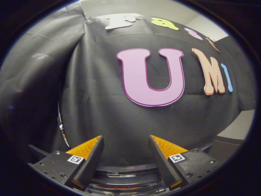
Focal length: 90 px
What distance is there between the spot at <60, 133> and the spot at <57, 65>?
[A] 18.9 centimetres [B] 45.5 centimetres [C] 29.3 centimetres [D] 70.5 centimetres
[C] 29.3 centimetres
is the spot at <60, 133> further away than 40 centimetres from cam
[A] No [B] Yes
[A] No
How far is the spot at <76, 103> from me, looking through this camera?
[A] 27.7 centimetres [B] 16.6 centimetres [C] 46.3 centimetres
[A] 27.7 centimetres
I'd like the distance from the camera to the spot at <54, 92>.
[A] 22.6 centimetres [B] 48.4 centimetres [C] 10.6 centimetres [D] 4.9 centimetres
[A] 22.6 centimetres
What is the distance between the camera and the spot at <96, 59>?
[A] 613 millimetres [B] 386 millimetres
[B] 386 millimetres
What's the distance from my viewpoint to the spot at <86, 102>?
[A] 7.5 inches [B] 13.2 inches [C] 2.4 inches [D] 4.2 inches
[B] 13.2 inches
